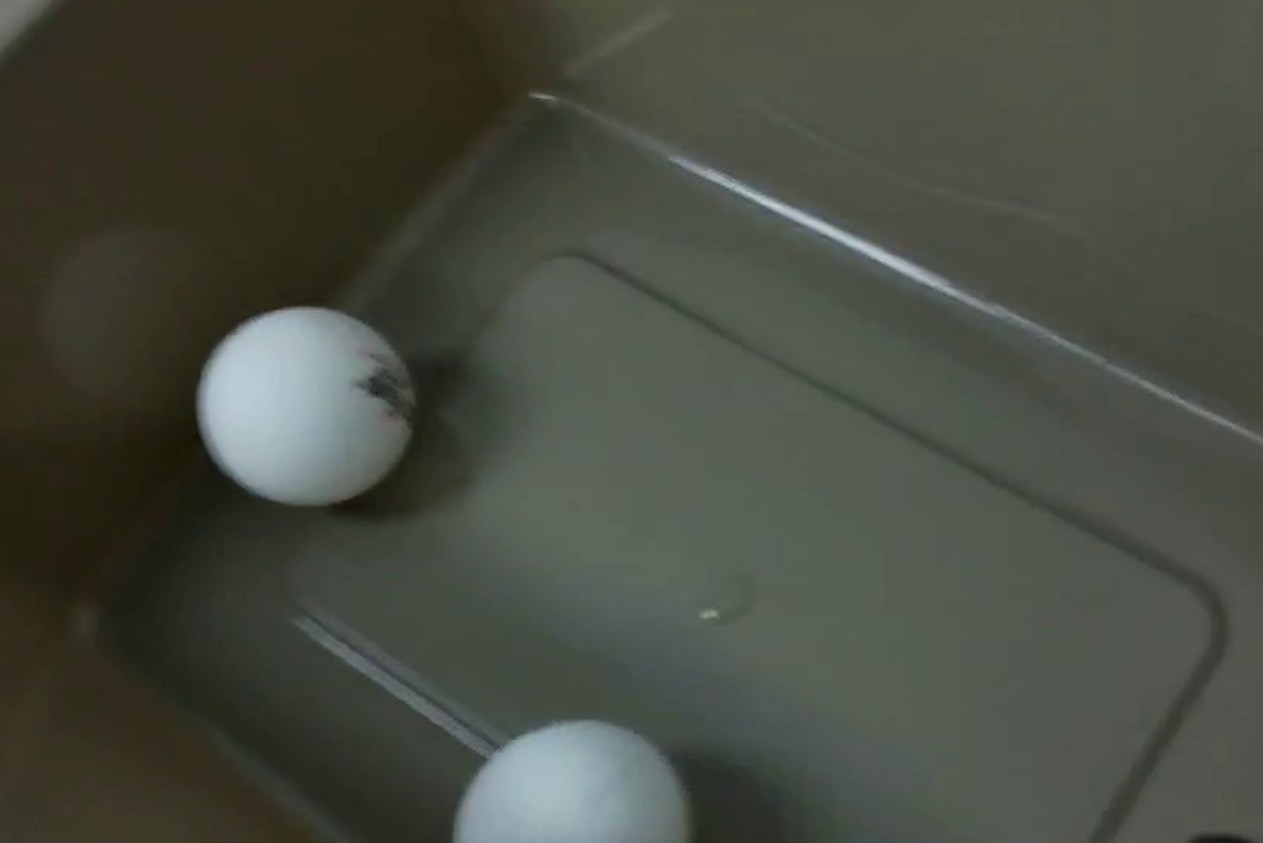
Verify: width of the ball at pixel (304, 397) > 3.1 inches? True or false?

false

